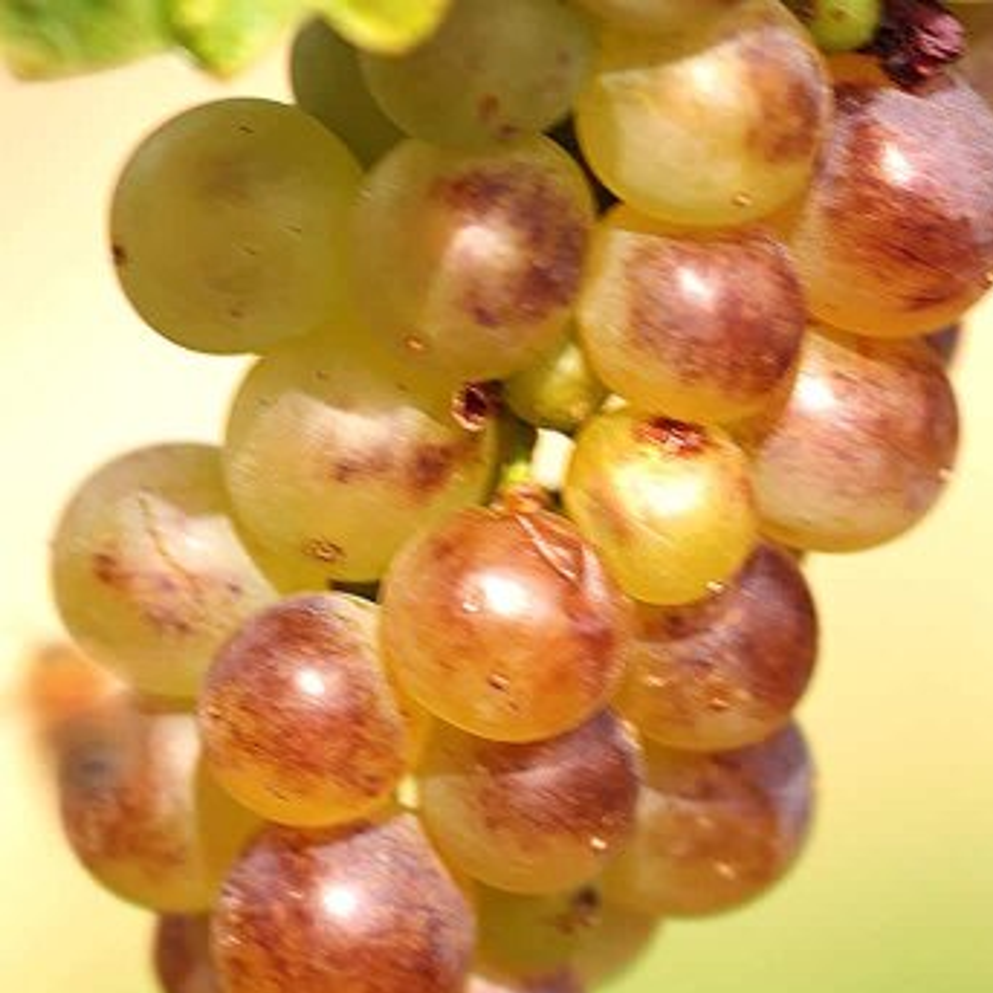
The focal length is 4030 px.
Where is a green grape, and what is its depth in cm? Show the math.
Location: (904, 206)
Edge pixels: (875, 334), (933, 79)
Span in pixels = sqrt((933 - 875)**2 + (334 - 79)**2) = 262 px
Physical span ~ 1.3 cm
Distance = focal length * physical span / span in pixels = 4030 * 1.3 / 262 = 20.0 cm
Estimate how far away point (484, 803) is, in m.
0.206
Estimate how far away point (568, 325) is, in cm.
20.4
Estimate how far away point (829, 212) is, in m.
0.205
